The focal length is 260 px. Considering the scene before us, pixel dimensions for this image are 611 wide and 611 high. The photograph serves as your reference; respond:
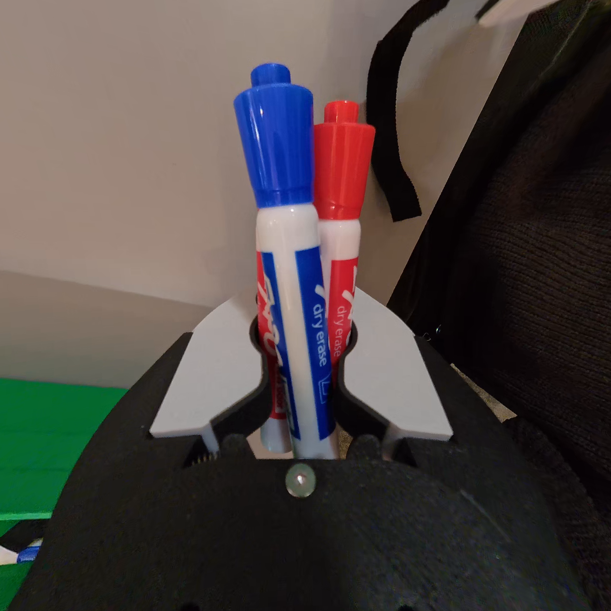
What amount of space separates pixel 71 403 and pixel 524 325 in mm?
357

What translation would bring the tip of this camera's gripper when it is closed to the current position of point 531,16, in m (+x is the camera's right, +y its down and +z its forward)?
(0.196, -0.239, 0.075)

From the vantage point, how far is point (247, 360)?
0.082m

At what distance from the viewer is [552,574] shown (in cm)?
4.2

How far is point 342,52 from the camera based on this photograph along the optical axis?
0.159 meters

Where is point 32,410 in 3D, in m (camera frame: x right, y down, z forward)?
(-0.176, 0.067, 0.165)

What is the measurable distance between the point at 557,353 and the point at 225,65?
12.27 inches

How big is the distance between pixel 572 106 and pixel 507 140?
4.4 cm

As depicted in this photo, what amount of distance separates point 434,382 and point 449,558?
4.2cm

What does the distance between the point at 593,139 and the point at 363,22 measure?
0.205 m

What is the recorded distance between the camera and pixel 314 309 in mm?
73

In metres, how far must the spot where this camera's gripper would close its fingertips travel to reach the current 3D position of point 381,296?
0.109

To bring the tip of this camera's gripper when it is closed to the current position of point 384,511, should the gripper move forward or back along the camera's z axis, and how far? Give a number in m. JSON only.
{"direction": "back", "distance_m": 0.099}

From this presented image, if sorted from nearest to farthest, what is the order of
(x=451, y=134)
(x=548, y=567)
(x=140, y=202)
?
(x=548, y=567)
(x=140, y=202)
(x=451, y=134)

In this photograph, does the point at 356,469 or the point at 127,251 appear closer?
the point at 356,469

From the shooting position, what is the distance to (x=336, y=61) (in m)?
0.160

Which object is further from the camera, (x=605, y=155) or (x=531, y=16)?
(x=531, y=16)

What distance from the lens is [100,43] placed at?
135mm

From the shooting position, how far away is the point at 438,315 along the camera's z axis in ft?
1.029

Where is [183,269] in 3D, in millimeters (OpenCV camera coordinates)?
(-88, -26, 185)

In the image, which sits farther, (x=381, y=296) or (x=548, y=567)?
(x=381, y=296)

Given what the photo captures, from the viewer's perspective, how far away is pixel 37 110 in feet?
0.456

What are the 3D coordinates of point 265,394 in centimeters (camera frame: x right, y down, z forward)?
(-1.2, 2.6, 7.5)

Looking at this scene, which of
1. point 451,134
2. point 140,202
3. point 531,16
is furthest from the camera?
point 531,16

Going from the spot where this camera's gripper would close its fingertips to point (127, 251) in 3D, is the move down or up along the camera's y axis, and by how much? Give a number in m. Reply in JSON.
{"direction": "up", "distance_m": 0.027}

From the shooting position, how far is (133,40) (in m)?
0.137

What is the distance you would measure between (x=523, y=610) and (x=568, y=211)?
0.909 feet
